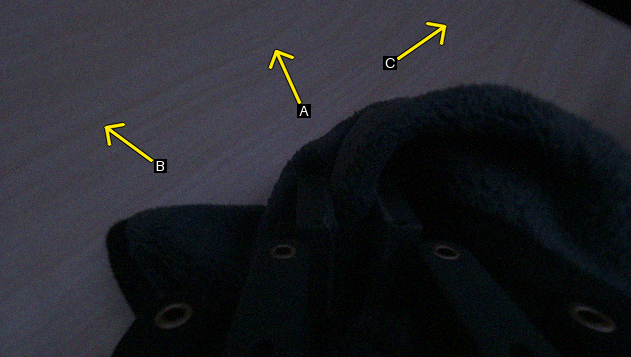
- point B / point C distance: 26.7 centimeters.
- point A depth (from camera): 21.7 centimeters.
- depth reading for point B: 16.2 centimeters.
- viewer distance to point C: 27.7 centimeters.
